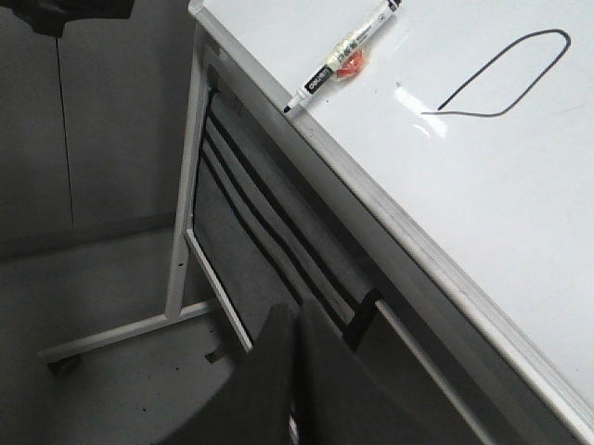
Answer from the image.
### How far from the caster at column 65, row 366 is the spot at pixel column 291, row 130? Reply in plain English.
The distance is about 875 millimeters.

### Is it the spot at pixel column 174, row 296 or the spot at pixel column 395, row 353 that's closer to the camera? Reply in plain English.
The nearer one is the spot at pixel column 395, row 353.

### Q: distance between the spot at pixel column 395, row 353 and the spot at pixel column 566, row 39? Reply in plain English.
Straight line: 302 millimeters.

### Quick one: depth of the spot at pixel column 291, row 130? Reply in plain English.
Around 466 millimeters.

